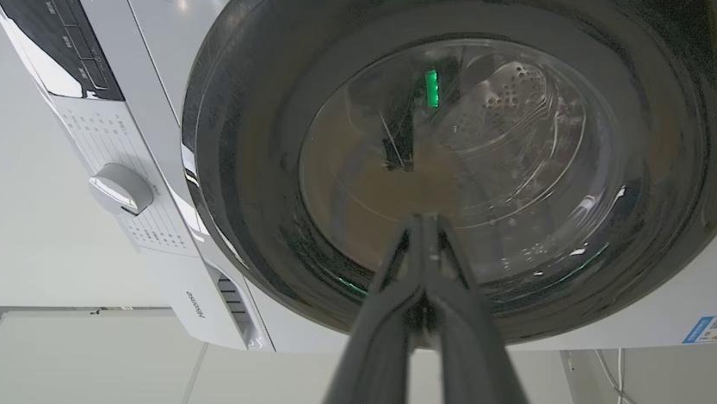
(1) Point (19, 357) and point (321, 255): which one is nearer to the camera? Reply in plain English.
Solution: Point (321, 255).
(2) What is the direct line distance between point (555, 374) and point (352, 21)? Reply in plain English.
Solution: Estimated: 153.1 centimeters.
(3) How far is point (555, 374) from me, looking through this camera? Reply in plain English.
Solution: I'd estimate 143.2 centimeters.
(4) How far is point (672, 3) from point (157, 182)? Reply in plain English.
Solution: Best guess: 47.9 centimeters.
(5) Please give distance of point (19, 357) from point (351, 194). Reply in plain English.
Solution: approx 188.1 centimeters
